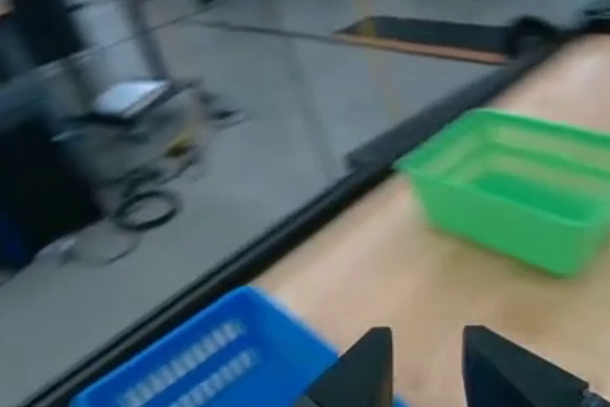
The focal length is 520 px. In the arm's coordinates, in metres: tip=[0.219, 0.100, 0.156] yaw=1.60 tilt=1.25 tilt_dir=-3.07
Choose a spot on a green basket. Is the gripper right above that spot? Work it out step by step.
Green basket: at (525, 181)
Going straight down, the gripper lands: below the image
Gap right in the image ≈ 0.098 m
Gap up in the image ≈ 0.312 m
Image right, in the arm's axes = (cos(yaw), sin(yaw)) = (cos(1.60), sin(1.60)) = (-0.029, 1.000)
Image up, in the arm's axes = (-sin(yaw), cos(yaw)) = (-1.000, -0.029)
Move = gap right · image right + gap up · image up = 0.098 · (-0.029, 1.000) + 0.312 · (-1.000, -0.029) = (-0.315, 0.089) m
New position = tip + move = (0.219, 0.100) + (-0.315, 0.089) = (-0.096, 0.189) m
Distance to move = √((-0.315)² + 0.089²) = 0.327 m
Lined up (within 0.02 m)? 0.327 ≥ 0.02, so no
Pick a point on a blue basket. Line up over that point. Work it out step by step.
Blue basket: at (223, 374)
Going straight down, the gripper lands: below the image
Gap right in the image ≈ -0.124 m
Gap up in the image ≈ 0.135 m
Image right, in the arm's axes = (cos(yaw), sin(yaw)) = (cos(1.60), sin(1.60)) = (-0.029, 1.000)
Image up, in the arm's axes = (-sin(yaw), cos(yaw)) = (-1.000, -0.029)
Move = gap right · image right + gap up · image up = -0.124 · (-0.029, 1.000) + 0.135 · (-1.000, -0.029) = (-0.131, -0.128) m
New position = tip + move = (0.219, 0.100) + (-0.131, -0.128) = (0.088, -0.028) m
Distance to move = √((-0.131)² + (-0.128)²) = 0.183 m
Lined up before moving (within 0.02 m)? 0.183 ≥ 0.02, so no
